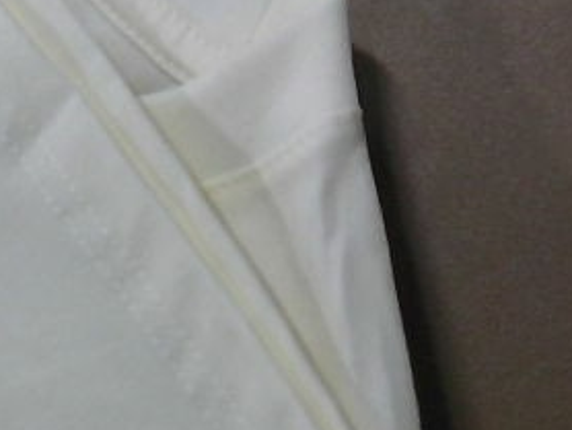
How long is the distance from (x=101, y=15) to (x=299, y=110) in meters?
0.050

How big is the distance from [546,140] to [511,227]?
1.8cm

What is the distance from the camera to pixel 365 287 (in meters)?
0.177

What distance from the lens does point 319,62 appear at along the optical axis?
18.7 cm

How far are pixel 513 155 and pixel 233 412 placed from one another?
0.074 m

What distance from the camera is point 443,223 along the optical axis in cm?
18.3

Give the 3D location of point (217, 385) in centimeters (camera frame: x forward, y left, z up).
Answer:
(18.8, 1.4, -3.4)

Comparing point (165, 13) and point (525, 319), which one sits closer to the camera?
point (525, 319)

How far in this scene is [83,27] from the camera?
0.670ft

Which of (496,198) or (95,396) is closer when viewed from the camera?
(496,198)

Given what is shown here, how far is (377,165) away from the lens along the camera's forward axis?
18.7cm

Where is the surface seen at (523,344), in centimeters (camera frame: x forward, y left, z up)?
(17.9, -4.5, -2.5)

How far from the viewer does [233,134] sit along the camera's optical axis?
0.192 meters

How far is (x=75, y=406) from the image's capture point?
0.202 meters

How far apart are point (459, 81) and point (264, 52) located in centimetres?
3.9

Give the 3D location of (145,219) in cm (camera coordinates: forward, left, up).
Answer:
(19.5, 2.9, -0.1)

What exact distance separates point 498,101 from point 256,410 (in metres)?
0.075

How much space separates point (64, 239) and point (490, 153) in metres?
0.091

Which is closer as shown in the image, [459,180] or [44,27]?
[459,180]

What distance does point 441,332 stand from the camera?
18.3cm

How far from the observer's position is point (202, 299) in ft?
0.616
